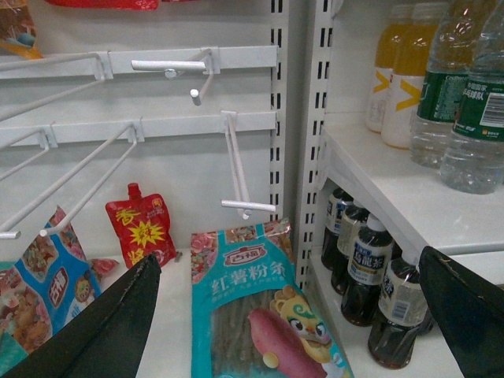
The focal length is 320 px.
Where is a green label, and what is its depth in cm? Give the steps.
Pixel: (443, 88)
Opposite edges: (436, 121), (447, 74)
Size in the image = sqrt((447 - 436)^2 + (121 - 74)^2) = 48 px
Actual size ≈ 5.3 cm
Depth = focal length * actual size / size in the image = 320 * 5.3 / 48 = 35.3 cm
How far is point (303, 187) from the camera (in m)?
0.625
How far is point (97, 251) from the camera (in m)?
0.615
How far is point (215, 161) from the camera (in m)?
0.567
